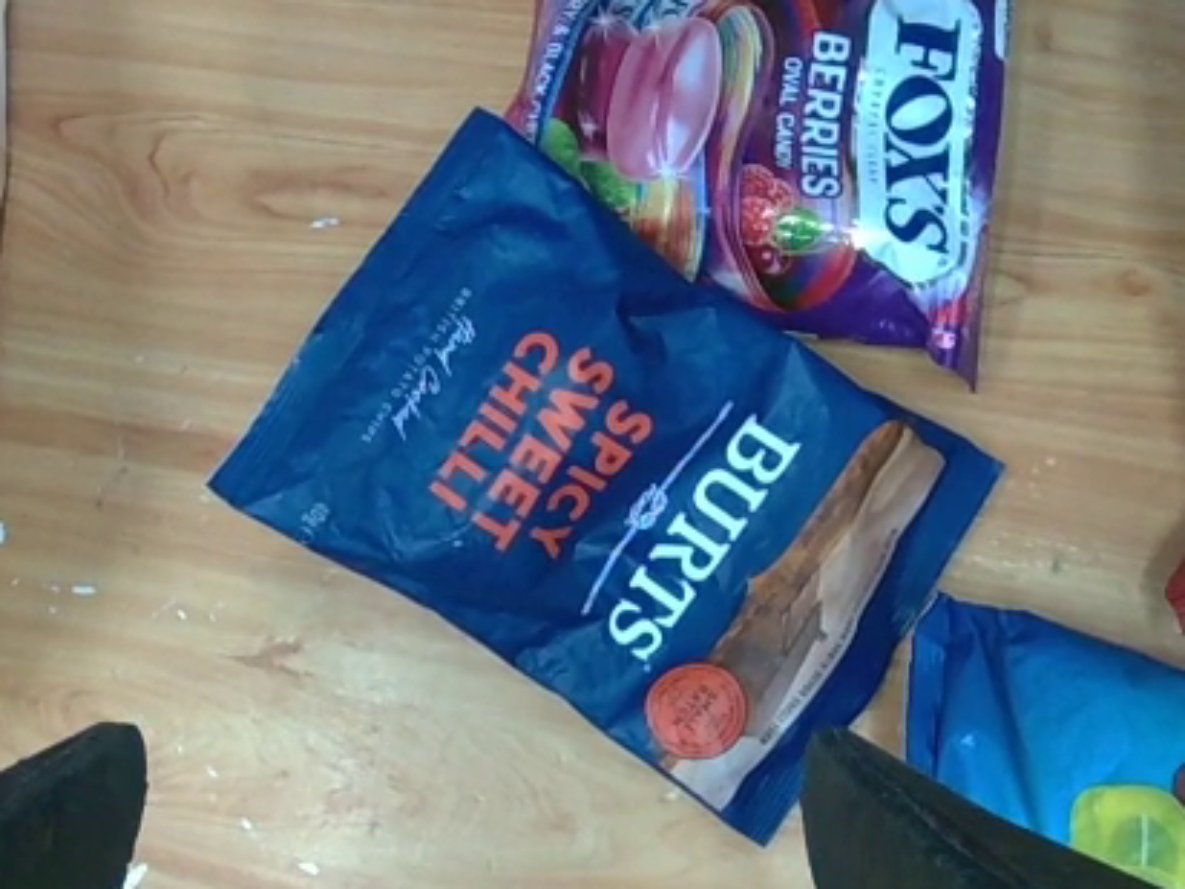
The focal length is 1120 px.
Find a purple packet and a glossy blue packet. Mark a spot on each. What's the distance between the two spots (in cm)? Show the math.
Purple packet: at (789, 130), depth ≈ 32.2 cm
Glossy blue packet: at (539, 432), depth ≈ 31.5 cm
Offset in the image plane ≈ 11.5 cm
Depth offset = 32.2 − 31.5 = 0.7 cm
Distance = √(offset in the image plane² + depth offset²) = √(11.5² + 0.7²) = 11.5 cm
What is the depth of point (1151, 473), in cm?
33.2
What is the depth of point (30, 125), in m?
0.405
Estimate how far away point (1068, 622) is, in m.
0.333
